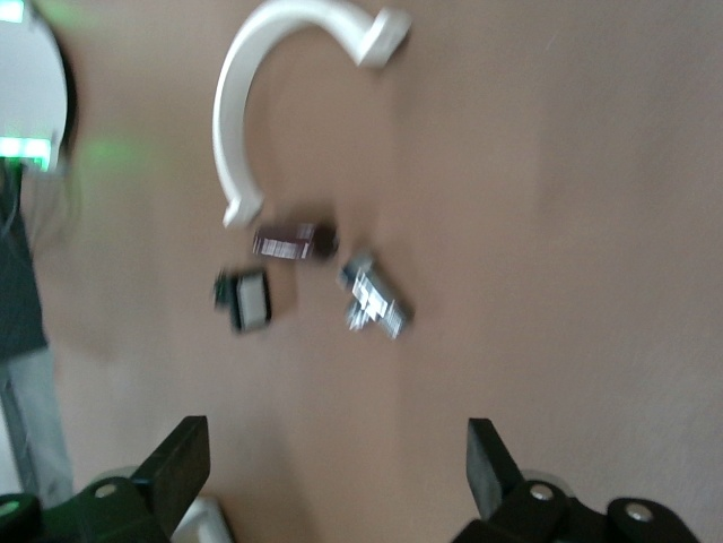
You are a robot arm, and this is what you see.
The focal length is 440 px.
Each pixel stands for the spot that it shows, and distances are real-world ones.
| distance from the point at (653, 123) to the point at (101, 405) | 75 centimeters |
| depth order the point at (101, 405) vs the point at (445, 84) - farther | the point at (101, 405) |
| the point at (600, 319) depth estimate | 23 centimeters |
